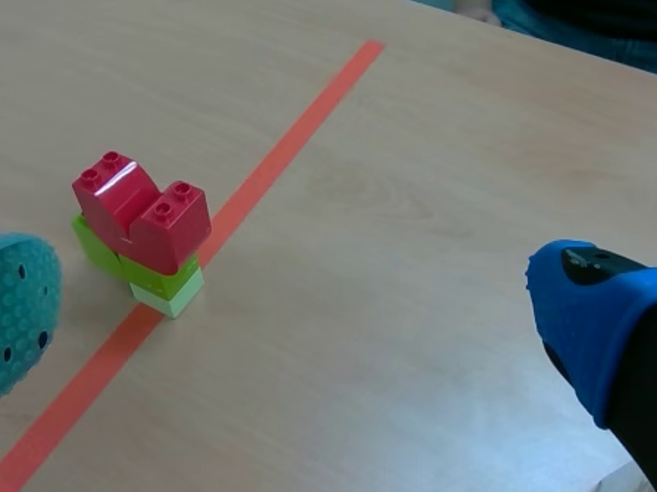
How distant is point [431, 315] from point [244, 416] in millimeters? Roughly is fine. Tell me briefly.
A string stretched from point [244, 416] to point [431, 315] would measure 135 millimetres.

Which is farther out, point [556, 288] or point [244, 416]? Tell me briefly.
Of point [556, 288] and point [244, 416], the more remote from the camera is point [244, 416].

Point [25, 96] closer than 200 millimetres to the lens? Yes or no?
No

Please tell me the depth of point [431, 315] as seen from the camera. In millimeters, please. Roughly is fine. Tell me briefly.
Relative to the camera, point [431, 315] sits at a depth of 378 millimetres.

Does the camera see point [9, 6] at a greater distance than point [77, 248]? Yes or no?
Yes

